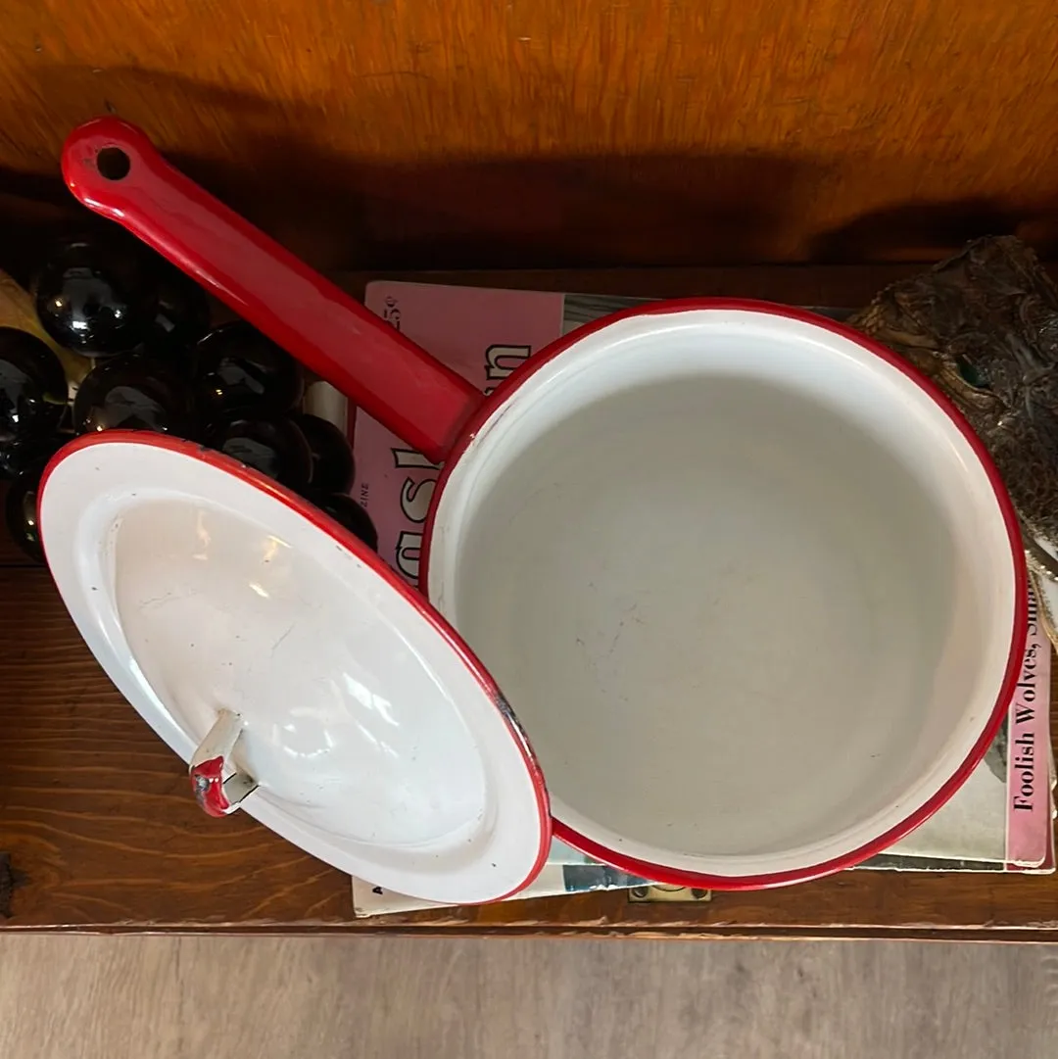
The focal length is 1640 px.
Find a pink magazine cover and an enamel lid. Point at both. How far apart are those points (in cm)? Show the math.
Pink magazine cover: pixel (467, 352), depth ≈ 67.5 cm
Enamel lid: pixel (294, 668), depth ≈ 49.7 cm
Offset in the image plane ≈ 12.4 cm
Depth offset = 67.5 - 49.7 = 17.8 cm
Total distance = sqrt(offset in the image plane^2 + depth offset^2) = sqrt(12.4^2 + 17.8^2) = 21.7 cm
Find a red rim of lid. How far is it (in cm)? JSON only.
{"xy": [368, 561], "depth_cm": 45.9}
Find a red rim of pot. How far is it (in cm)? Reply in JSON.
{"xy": [1000, 501], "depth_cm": 53.8}
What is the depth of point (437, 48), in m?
0.528
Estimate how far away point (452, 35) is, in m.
0.522
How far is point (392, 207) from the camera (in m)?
0.640
